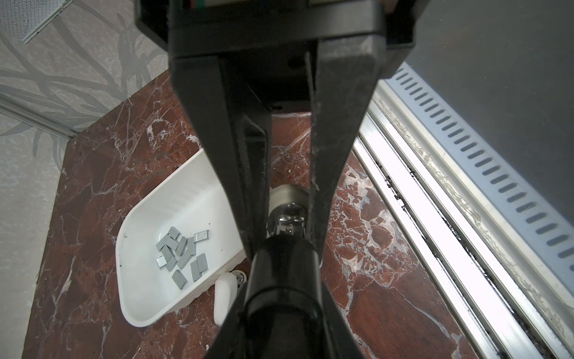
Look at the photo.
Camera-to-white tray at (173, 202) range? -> 34.5 centimeters
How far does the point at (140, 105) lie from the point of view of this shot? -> 54.8 centimeters
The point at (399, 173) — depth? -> 26.1 centimeters
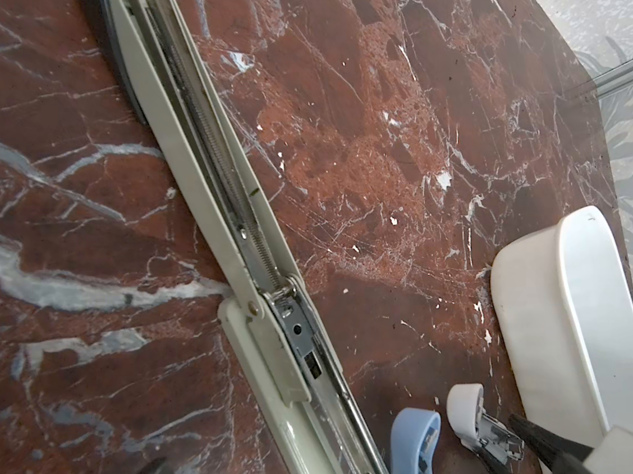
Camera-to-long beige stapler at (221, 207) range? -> 15.3 centimeters
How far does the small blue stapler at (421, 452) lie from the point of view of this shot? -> 16.8 centimeters
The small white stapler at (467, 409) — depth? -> 22.0 centimeters
